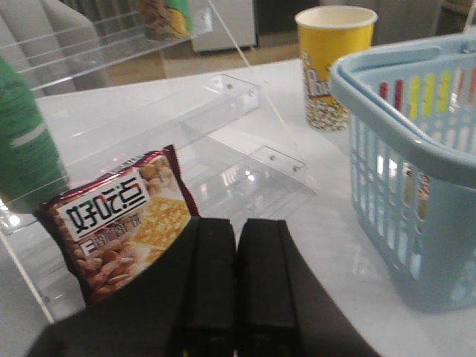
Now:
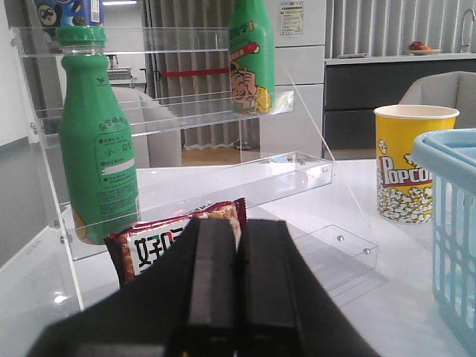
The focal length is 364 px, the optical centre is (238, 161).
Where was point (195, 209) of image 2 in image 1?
[124, 163]
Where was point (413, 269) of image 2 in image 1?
[336, 179]
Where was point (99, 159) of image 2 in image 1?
[3, 133]
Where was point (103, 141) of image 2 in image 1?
[3, 113]
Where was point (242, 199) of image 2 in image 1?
[171, 146]
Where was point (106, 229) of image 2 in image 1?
[33, 198]
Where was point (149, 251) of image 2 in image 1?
[83, 217]
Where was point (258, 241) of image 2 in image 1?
on the gripper
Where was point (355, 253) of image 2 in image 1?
[286, 170]
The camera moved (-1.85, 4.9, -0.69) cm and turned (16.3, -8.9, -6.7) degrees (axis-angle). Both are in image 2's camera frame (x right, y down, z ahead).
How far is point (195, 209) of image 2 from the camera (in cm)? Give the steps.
Match in image 1: (124, 163)
Lens distortion: small
With the camera's turn undone = (124, 163) rotated by (-16.3, 8.9, 6.7) degrees = (175, 257)
Parallax in y = 257 - 209 = 48 px
Pixels from centre = 257 - 161 = 96 px
Depth = (focal length × move down - pixels from centre × move ahead) / parallax = (364 × 4.9 - 96 × (-0.69)) / 48 = (1783.6 - (-66.24)) / 48 = 1849.84 / 48 = 38.5 cm
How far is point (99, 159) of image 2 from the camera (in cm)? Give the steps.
Match in image 1: (3, 133)
Lens distortion: small
With the camera's turn undone = (3, 133) rotated by (-16.3, 8.9, 6.7) degrees = (73, 213)
Parallax in y = 213 - 159 = 54 px
Pixels from centre = 213 - 161 = 52 px
Depth = (focal length × move down - pixels from centre × move ahead) / parallax = (364 × 4.9 - 52 × (-0.69)) / 54 = (1783.6 - (-35.88)) / 54 = 1819.48 / 54 = 33.7 cm
